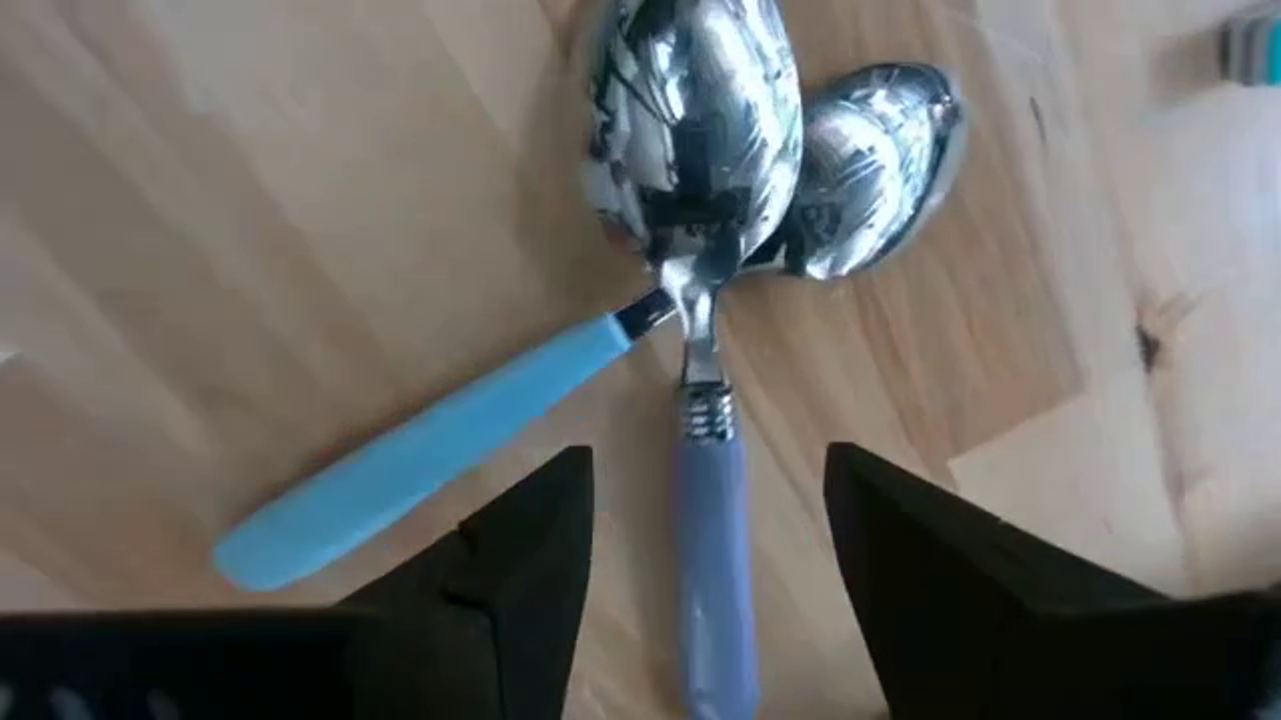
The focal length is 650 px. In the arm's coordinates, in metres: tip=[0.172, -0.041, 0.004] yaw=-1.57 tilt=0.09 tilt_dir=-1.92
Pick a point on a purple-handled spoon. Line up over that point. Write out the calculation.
Purple-handled spoon: at (713, 541)
Spot straight below the gripper: (698, 422)
Offset right in the picture ≈ 0.004 m
Offset up in the picture ≈ -0.029 m
Picture right, in the arm's axes = (cos(yaw), sin(yaw)) = (cos(-1.57), sin(-1.57)) = (0.001, -1.000)
Picture up, in the arm's axes = (-sin(yaw), cos(yaw)) = (1.000, 0.001)
Move = offset right × picture right + offset up × picture up = 0.004 × (0.001, -1.000) + (-0.029) × (1.000, 0.001) = (-0.029, -0.004) m
New position = tip + move = (0.172, -0.041) + (-0.029, -0.004) = (0.143, -0.045) m
Distance to move = √((-0.029)² + (-0.004)²) = 0.029 m
Already lined up (within 0.02 m)? 0.029 ≥ 0.02, so no
